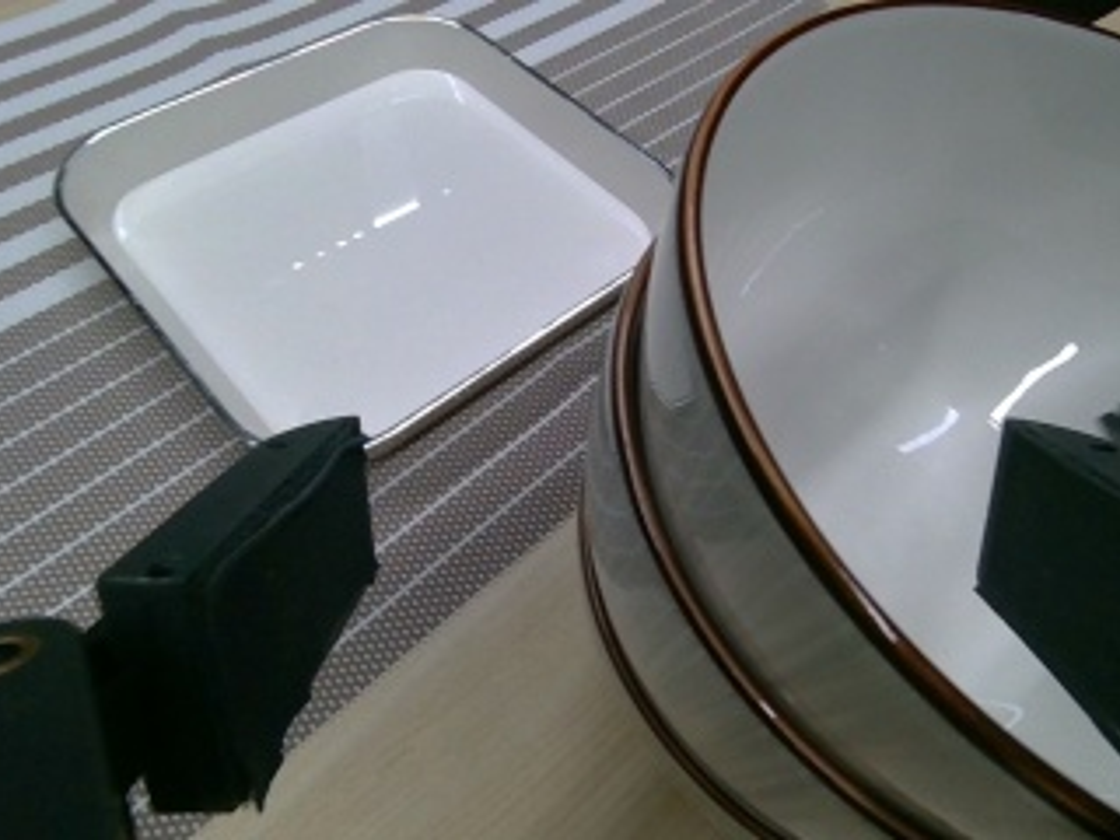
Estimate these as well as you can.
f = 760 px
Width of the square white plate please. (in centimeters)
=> 15.0
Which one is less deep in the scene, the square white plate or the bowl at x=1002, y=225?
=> bowl
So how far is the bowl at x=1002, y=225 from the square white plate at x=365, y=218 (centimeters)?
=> 18.9
